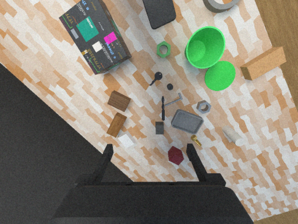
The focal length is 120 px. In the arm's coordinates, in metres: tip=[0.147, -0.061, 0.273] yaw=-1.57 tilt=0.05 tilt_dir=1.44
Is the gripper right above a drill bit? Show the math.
Drill bit: pixel (163, 109)
Where the gripper would land: (153, 94)
Offset right in the picture ≈ 0.034 m
Offset up in the picture ≈ -0.051 m
Picture right, in the arm's axes = (cos(yaw), sin(yaw)) = (cos(-1.57), sin(-1.57)) = (0.001, -1.000)
Picture up, in the arm's axes = (-sin(yaw), cos(yaw)) = (1.000, 0.001)
Move = offset right × picture right + offset up × picture up = 0.034 × (0.001, -1.000) + (-0.051) × (1.000, 0.001) = (-0.051, -0.034) m
New position = tip + move = (0.147, -0.061) + (-0.051, -0.034) = (0.096, -0.095) m
Distance to move = √((-0.051)² + (-0.034)²) = 0.061 m
Lined up (within 0.02 m)? 0.061 ≥ 0.02, so no
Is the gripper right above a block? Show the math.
Block: pixel (160, 128)
Where the gripper would land: (153, 94)
Offset right in the picture ≈ 0.023 m
Offset up in the picture ≈ -0.115 m
Picture right, in the arm's axes = (cos(yaw), sin(yaw)) = (cos(-1.57), sin(-1.57)) = (0.001, -1.000)
Picture up, in the arm's axes = (-sin(yaw), cos(yaw)) = (1.000, 0.001)
Move = offset right × picture right + offset up × picture up = 0.023 × (0.001, -1.000) + (-0.115) × (1.000, 0.001) = (-0.115, -0.023) m
New position = tip + move = (0.147, -0.061) + (-0.115, -0.023) = (0.032, -0.084) m
Distance to move = √((-0.115)² + (-0.023)²) = 0.117 m
Lined up (within 0.02 m)? 0.117 ≥ 0.02, so no
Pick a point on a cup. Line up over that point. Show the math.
Cup: pixel (205, 47)
Where the gripper would land: (153, 94)
Offset right in the picture ≈ 0.149 m
Offset up in the picture ≈ 0.140 m
Picture right, in the arm's axes = (cos(yaw), sin(yaw)) = (cos(-1.57), sin(-1.57)) = (0.001, -1.000)
Picture up, in the arm's axes = (-sin(yaw), cos(yaw)) = (1.000, 0.001)
Move = offset right × picture right + offset up × picture up = 0.149 × (0.001, -1.000) + 0.140 × (1.000, 0.001) = (0.140, -0.149) m
New position = tip + move = (0.147, -0.061) + (0.140, -0.149) = (0.287, -0.210) m
Distance to move = √(0.140² + (-0.149)²) = 0.204 m
Lined up to begin with (within 0.02 m)? 0.204 ≥ 0.02, so no
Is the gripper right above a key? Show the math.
Key: pixel (156, 77)
Where the gripper would land: (153, 94)
Offset right in the picture ≈ 0.010 m
Offset up in the picture ≈ 0.056 m
Picture right, in the arm's axes = (cos(yaw), sin(yaw)) = (cos(-1.57), sin(-1.57)) = (0.001, -1.000)
Picture up, in the arm's axes = (-sin(yaw), cos(yaw)) = (1.000, 0.001)
Move = offset right × picture right + offset up × picture up = 0.010 × (0.001, -1.000) + 0.056 × (1.000, 0.001) = (0.056, -0.010) m
New position = tip + move = (0.147, -0.061) + (0.056, -0.010) = (0.203, -0.071) m
Distance to move = √(0.056² + (-0.010)²) = 0.057 m
Lined up (within 0.02 m)? 0.057 ≥ 0.02, so no
